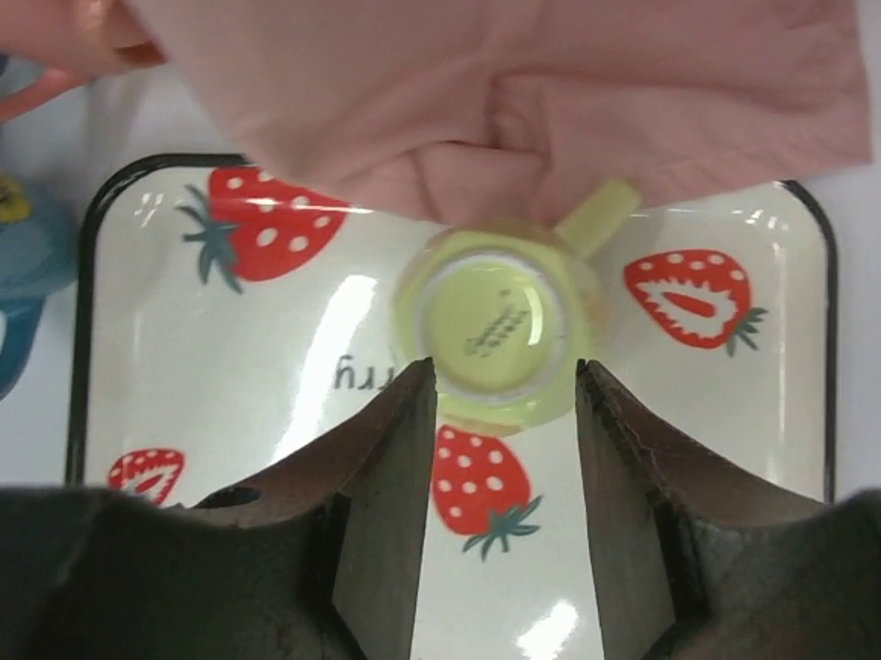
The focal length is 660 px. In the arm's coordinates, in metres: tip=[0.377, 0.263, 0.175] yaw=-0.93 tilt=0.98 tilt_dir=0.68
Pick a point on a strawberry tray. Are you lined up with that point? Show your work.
Strawberry tray: at (239, 270)
Where the gripper would land if lowered straight down: (515, 368)
Error right in the image ≈ -0.141 m
Error up in the image ≈ 0.047 m
Image right, in the arm's axes = (cos(yaw), sin(yaw)) = (cos(-0.93), sin(-0.93)) = (0.598, -0.802)
Image up, in the arm's axes = (-sin(yaw), cos(yaw)) = (0.802, 0.598)
Move = error right × image right + error up × image up = -0.141 × (0.598, -0.802) + 0.047 × (0.802, 0.598) = (-0.047, 0.141) m
New position = tip + move = (0.377, 0.263) + (-0.047, 0.141) = (0.330, 0.404) m
Length of the move = √((-0.047)² + 0.141²) = 0.149 m
Lined up (within 0.02 m)? 0.149 ≥ 0.02, so no
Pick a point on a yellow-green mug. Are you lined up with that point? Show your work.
Yellow-green mug: at (498, 297)
Where the gripper would land if lowered straight down: (515, 368)
Error right in the image ≈ -0.005 m
Error up in the image ≈ 0.021 m
Image right, in the arm's axes = (cos(yaw), sin(yaw)) = (cos(-0.93), sin(-0.93)) = (0.598, -0.802)
Image up, in the arm's axes = (-sin(yaw), cos(yaw)) = (0.802, 0.598)
Move = error right × image right + error up × image up = -0.005 × (0.598, -0.802) + 0.021 × (0.802, 0.598) = (0.014, 0.017) m
New position = tip + move = (0.377, 0.263) + (0.014, 0.017) = (0.391, 0.280) m
Length of the move = √(0.014² + 0.017²) = 0.022 m
Lined up (within 0.02 m)? 0.022 ≥ 0.02, so no
